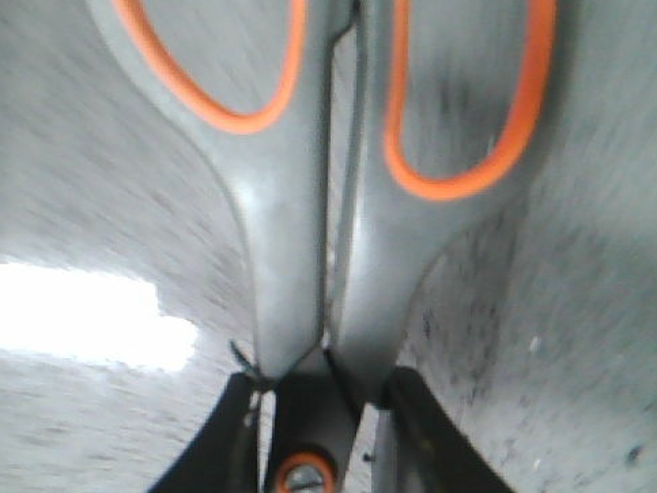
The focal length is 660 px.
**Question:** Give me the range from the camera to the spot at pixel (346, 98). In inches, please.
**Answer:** 6.8

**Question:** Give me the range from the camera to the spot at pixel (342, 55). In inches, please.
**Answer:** 6.8

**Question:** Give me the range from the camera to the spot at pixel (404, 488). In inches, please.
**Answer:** 3.2

